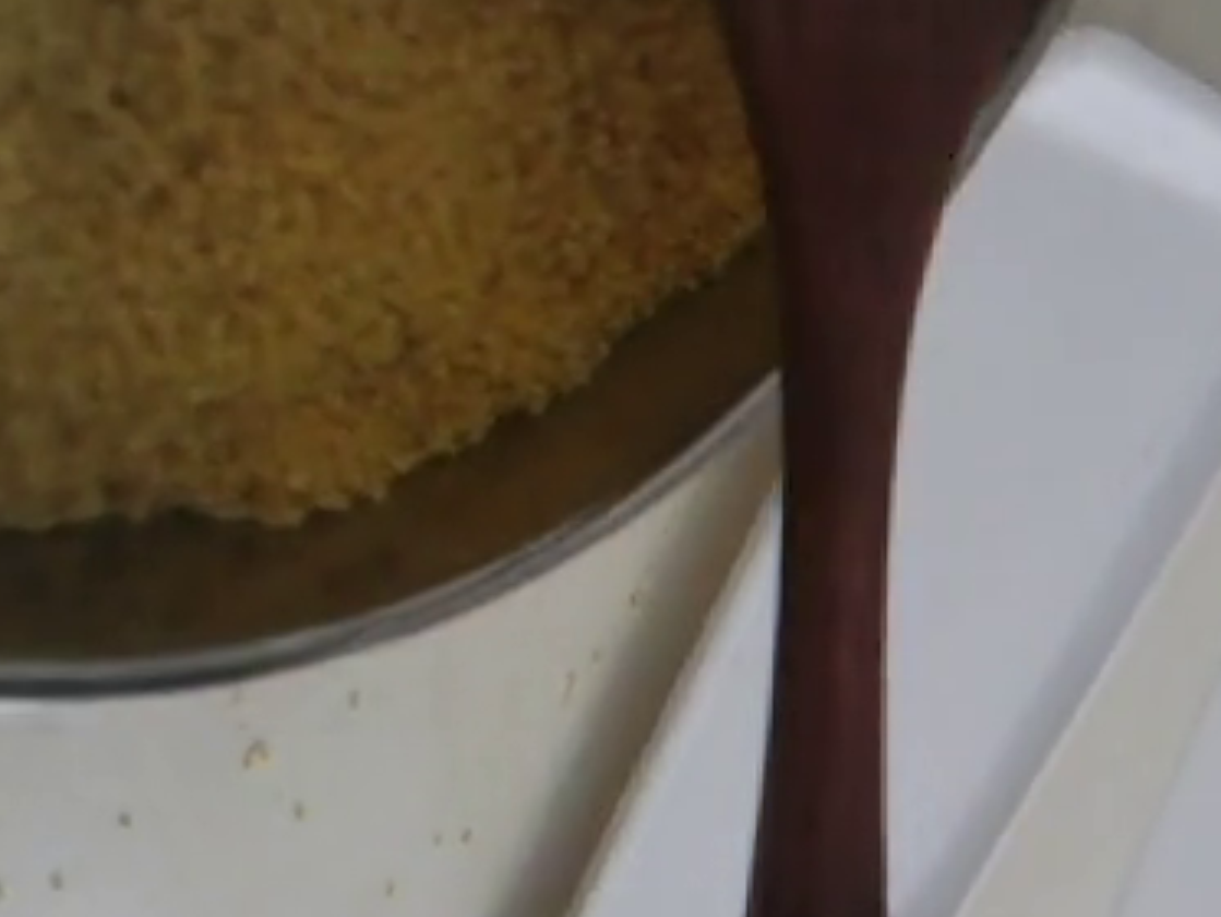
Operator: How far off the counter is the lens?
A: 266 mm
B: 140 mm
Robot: B
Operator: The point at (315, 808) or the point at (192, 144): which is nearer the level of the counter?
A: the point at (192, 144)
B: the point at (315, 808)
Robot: B
